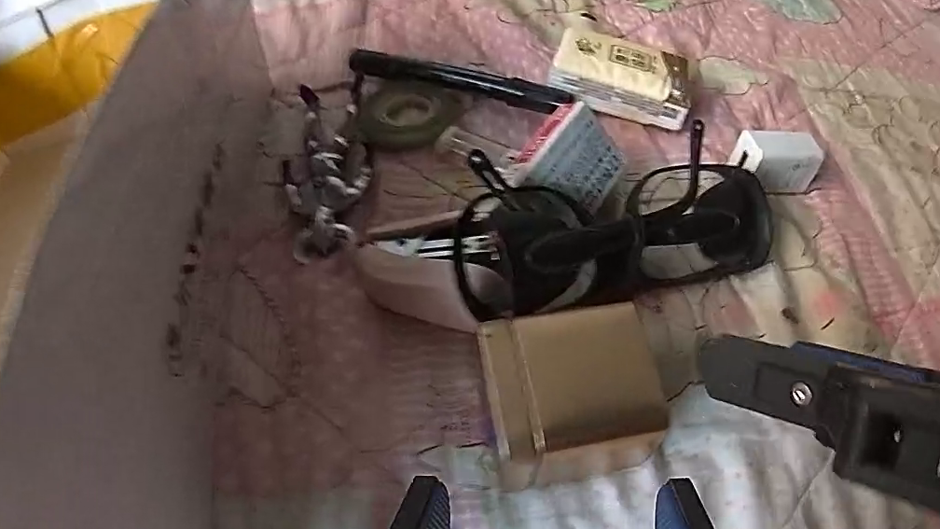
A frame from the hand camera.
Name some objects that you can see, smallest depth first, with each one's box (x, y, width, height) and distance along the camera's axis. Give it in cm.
small brown cardboard box: [477, 303, 191, 187]; 17.0 cm
black eyeglasses: [453, 120, 319, 201]; 22.5 cm
white power adapter: [728, 131, 96, 63]; 26.4 cm
green tape roll: [357, 82, 109, 69]; 28.0 cm

